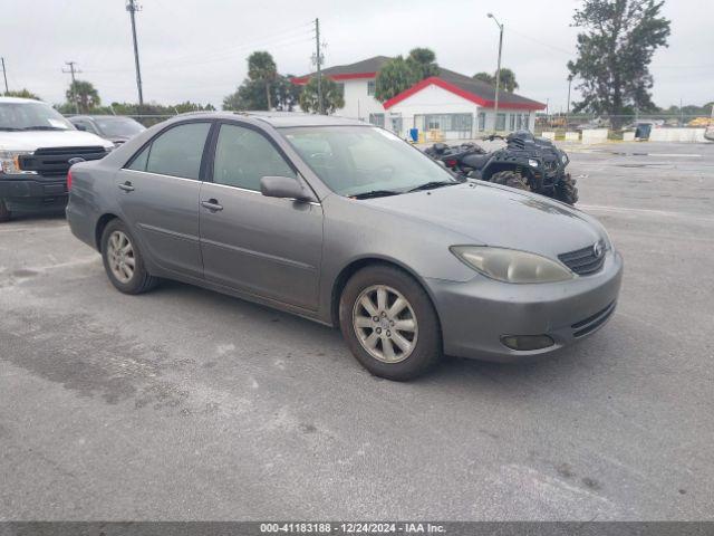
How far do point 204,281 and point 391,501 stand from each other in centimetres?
259

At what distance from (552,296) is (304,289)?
1.58 m

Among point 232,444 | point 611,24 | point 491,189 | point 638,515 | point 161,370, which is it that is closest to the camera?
point 638,515

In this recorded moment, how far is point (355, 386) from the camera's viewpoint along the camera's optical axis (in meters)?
3.46

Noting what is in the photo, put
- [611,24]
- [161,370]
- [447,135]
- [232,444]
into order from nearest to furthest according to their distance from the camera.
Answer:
1. [232,444]
2. [161,370]
3. [447,135]
4. [611,24]

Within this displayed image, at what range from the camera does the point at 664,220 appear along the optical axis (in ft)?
28.6

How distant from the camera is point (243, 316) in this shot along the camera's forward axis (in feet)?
15.3

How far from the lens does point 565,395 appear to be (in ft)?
10.9

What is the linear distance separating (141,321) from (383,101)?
49.9 meters

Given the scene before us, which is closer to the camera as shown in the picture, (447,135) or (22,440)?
(22,440)

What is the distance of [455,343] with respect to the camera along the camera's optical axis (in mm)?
3229

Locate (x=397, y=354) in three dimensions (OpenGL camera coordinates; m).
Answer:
(0.25, -0.52, -3.48)

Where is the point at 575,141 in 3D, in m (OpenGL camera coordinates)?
(15.46, 8.98, -40.69)

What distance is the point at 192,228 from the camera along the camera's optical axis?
440 cm

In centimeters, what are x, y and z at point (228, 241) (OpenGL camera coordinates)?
(-93, 19, -416)

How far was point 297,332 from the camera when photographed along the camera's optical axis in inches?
170

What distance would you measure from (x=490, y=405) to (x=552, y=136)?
4443 cm

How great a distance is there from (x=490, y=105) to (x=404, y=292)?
4554 centimetres

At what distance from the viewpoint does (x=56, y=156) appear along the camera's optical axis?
850cm

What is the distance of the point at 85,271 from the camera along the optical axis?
19.9 ft

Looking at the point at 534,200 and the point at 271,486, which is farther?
the point at 534,200

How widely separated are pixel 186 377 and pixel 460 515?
1.95 metres

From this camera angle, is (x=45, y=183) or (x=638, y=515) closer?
(x=638, y=515)
